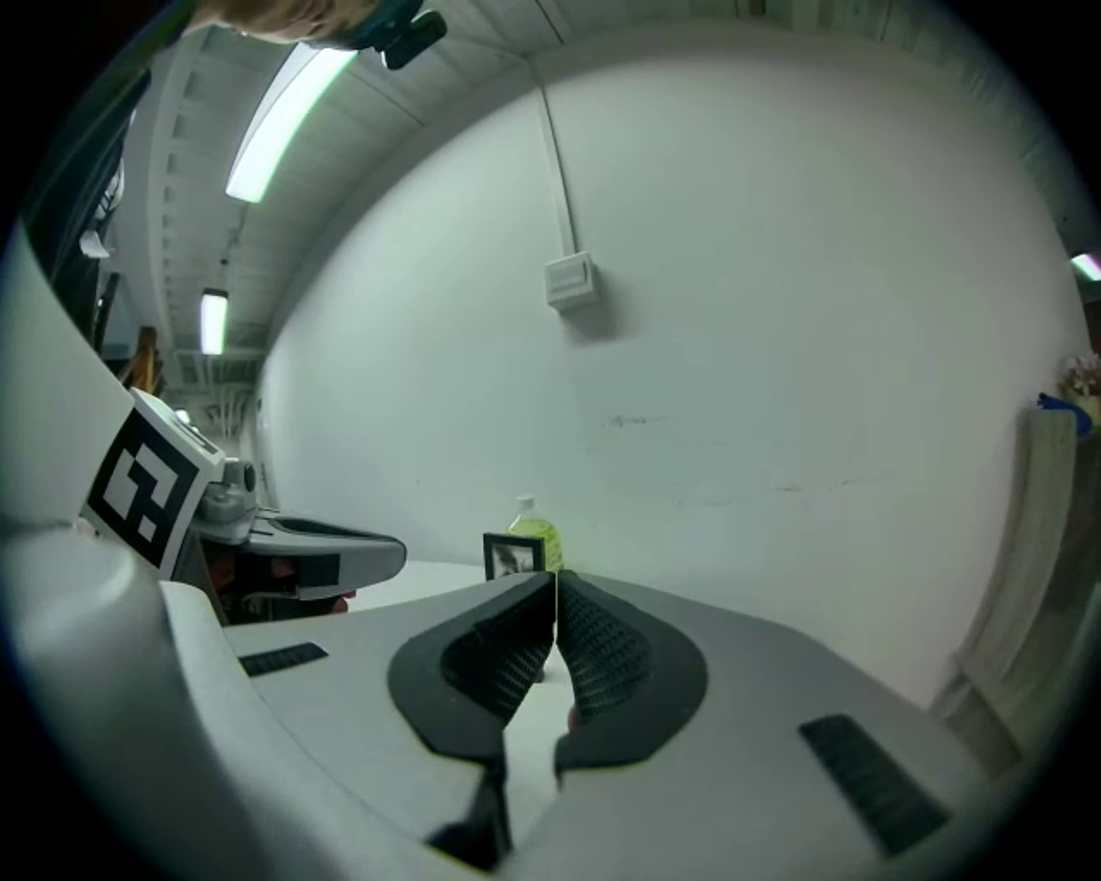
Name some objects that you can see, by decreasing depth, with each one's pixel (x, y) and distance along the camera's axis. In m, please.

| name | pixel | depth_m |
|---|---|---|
| yellow-green liquid bottle | [530, 523] | 0.438 |
| black picture frame | [492, 542] | 0.421 |
| white wall switch | [570, 281] | 0.418 |

